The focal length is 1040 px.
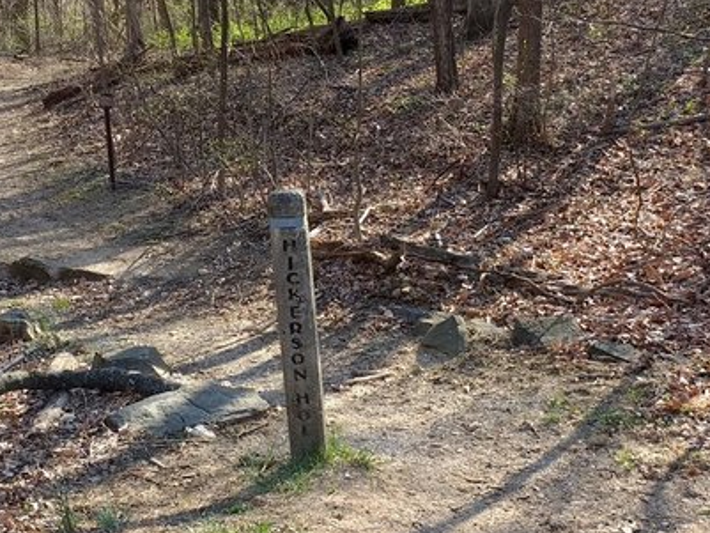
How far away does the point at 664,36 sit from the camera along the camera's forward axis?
15.3m

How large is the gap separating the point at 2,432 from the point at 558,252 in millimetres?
5435

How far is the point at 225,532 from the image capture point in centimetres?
518

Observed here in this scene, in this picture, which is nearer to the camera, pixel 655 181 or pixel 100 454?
pixel 100 454

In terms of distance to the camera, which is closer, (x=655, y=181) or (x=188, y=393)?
(x=188, y=393)

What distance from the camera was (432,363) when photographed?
7972 mm

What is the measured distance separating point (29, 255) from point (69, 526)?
718 centimetres

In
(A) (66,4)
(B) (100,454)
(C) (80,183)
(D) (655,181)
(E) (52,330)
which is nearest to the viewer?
(B) (100,454)

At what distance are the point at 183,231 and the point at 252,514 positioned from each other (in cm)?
766

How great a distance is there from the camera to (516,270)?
9436 mm

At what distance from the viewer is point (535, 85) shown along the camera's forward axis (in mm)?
12580

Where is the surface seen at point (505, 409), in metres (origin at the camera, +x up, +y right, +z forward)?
(-0.97, 1.02, 7.02)

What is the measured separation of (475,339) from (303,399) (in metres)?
2.80

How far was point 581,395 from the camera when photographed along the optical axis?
7.08 meters

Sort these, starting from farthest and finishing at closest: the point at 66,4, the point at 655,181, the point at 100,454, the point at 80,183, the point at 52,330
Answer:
the point at 66,4 → the point at 80,183 → the point at 655,181 → the point at 52,330 → the point at 100,454

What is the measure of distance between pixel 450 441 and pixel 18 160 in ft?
45.8

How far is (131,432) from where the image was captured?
672 centimetres

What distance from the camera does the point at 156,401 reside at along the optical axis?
23.2 feet

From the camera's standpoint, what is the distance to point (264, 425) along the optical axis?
683 centimetres

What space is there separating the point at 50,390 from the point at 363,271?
3528 mm

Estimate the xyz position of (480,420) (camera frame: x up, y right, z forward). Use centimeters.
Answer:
(-102, 84, 687)

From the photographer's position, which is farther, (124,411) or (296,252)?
(124,411)

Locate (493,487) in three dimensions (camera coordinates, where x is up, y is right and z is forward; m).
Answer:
(-1.26, 0.79, 5.87)
